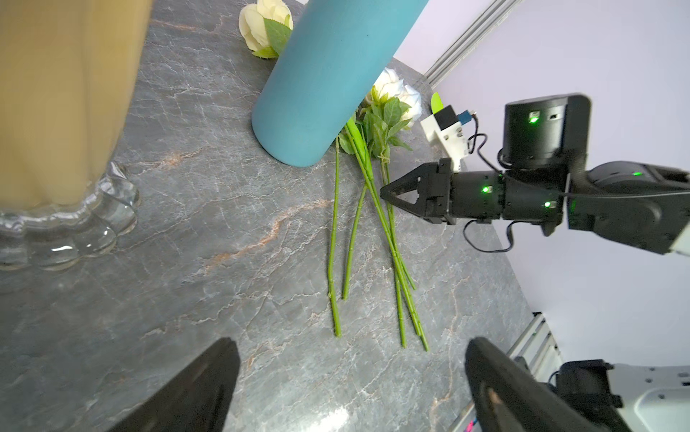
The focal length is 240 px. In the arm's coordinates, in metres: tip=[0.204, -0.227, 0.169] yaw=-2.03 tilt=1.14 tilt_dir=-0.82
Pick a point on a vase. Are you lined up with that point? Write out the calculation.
Vase: pixel (346, 38)
Spot straight below the gripper: (235, 361)
Gap right in the image ≈ -0.006 m (measured in the arm's xy plane; from this camera angle, the point appears right of the landing spot)
Gap up in the image ≈ 0.207 m
Image right, in the arm's axes = (cos(yaw), sin(yaw)) = (cos(-2.03), sin(-2.03)) = (-0.443, -0.896)
Image up, in the arm's axes = (-sin(yaw), cos(yaw)) = (0.896, -0.443)
Move = gap right × image right + gap up × image up = -0.006 × (-0.443, -0.896) + 0.207 × (0.896, -0.443) = (0.188, -0.086) m
Goal = tip + move = (0.204, -0.227) + (0.188, -0.086) = (0.392, -0.313) m
Length of the move = √(0.188² + (-0.086)²) = 0.207 m
Lined up (within 0.02 m)? 0.207 ≥ 0.02, so no
